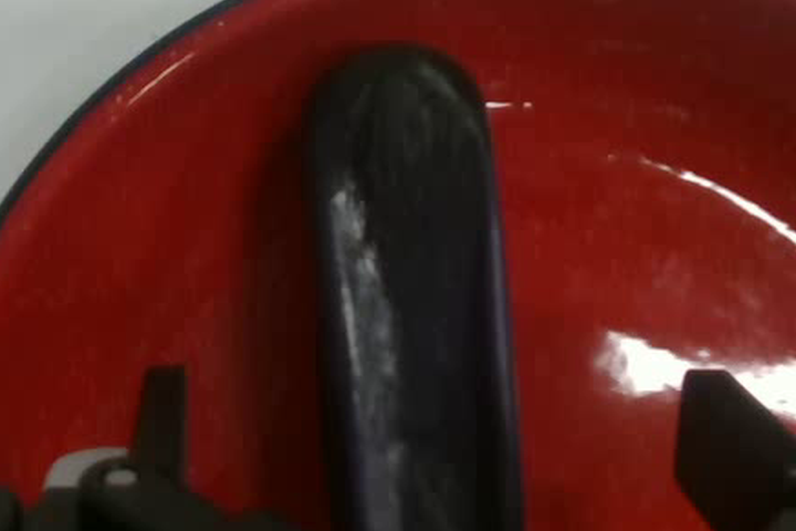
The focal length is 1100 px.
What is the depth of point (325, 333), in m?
0.210
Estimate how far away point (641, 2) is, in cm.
24.0
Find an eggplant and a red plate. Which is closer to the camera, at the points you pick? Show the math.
Eggplant: at (417, 311), depth ≈ 20.7 cm
Red plate: at (117, 291), depth ≈ 22.8 cm
Compare the depths: 20.7 < 22.8
Closer to the camera: eggplant
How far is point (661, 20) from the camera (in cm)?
24.2
